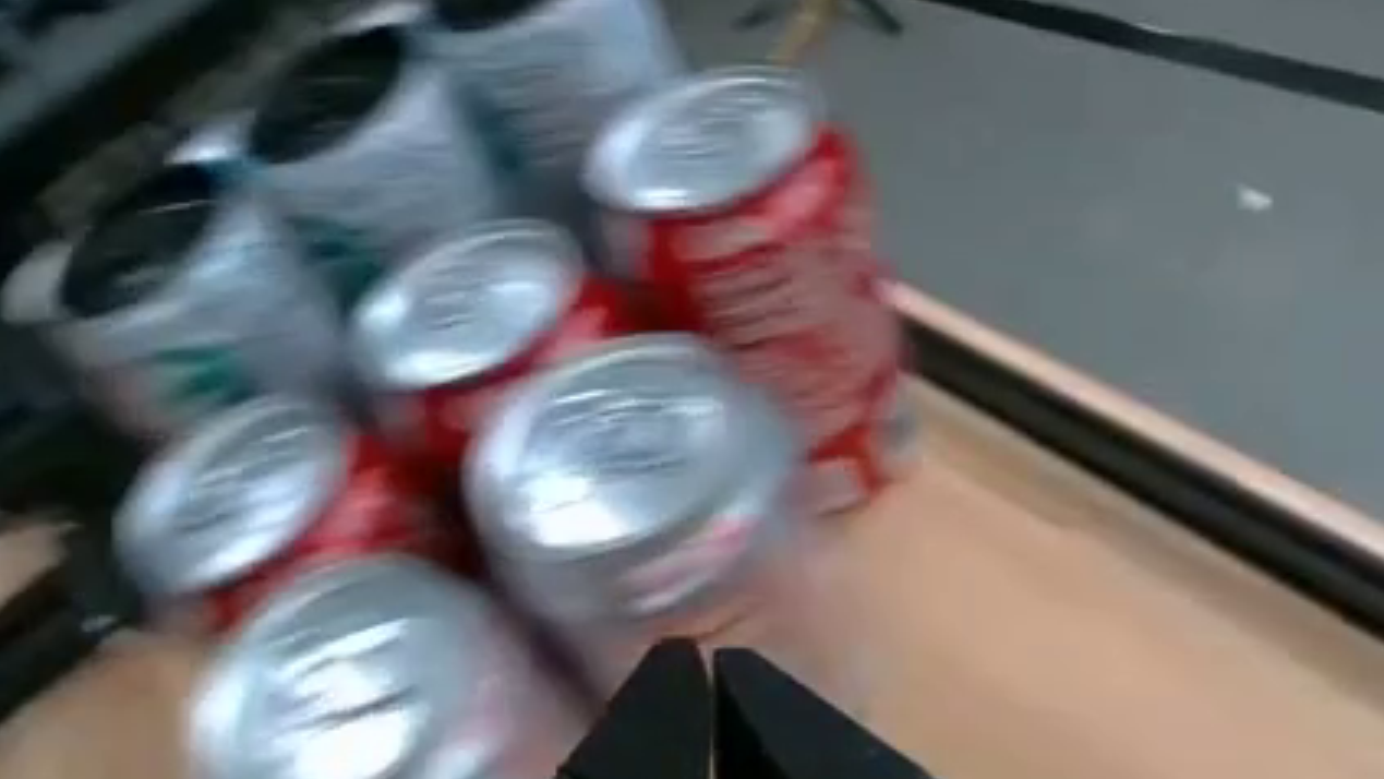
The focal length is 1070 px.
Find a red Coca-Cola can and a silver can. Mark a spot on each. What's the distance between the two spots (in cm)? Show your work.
Red Coca-Cola can: pixel (276, 495), depth ≈ 23.4 cm
Silver can: pixel (197, 325), depth ≈ 25.6 cm
Offset in the image plane ≈ 4.9 cm
Depth offset = 25.6 - 23.4 = 2.2 cm
Distance = √(offset in the image plane² + depth offset²) = √(4.9² + 2.2²) = 5.4 cm
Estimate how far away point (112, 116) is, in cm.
87.1
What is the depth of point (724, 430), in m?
0.205
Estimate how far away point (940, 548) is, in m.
0.476
